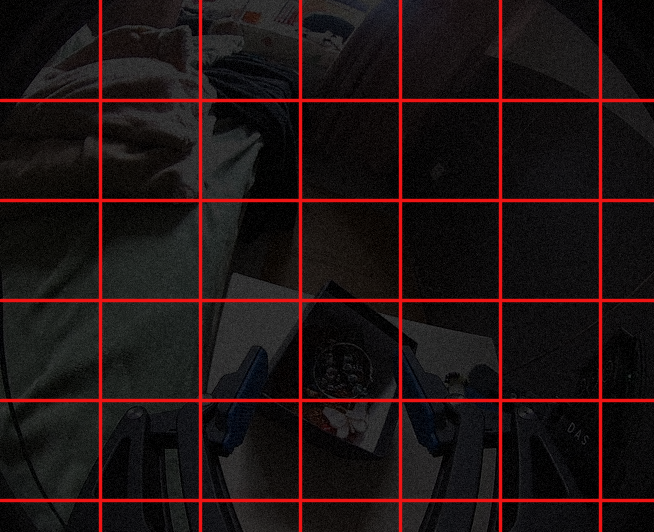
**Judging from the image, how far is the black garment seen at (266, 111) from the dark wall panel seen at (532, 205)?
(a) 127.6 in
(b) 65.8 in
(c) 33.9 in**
(c)

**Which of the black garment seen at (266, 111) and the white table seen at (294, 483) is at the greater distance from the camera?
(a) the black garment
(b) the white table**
(a)

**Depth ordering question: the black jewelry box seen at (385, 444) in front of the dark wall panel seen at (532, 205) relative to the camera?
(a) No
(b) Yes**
(b)

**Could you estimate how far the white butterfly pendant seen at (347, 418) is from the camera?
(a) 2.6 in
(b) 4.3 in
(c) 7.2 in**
(c)

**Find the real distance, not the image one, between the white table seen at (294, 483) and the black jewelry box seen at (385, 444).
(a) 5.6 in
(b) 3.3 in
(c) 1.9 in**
(b)

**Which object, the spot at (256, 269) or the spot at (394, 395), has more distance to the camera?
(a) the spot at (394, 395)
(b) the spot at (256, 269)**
(b)

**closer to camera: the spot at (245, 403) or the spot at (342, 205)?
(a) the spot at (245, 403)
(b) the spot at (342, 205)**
(a)

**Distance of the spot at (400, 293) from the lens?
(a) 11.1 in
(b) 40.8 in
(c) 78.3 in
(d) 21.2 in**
(b)

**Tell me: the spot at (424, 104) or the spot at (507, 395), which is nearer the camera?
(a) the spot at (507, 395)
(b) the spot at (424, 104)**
(a)

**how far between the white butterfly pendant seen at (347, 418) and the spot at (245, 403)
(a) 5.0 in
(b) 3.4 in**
(a)

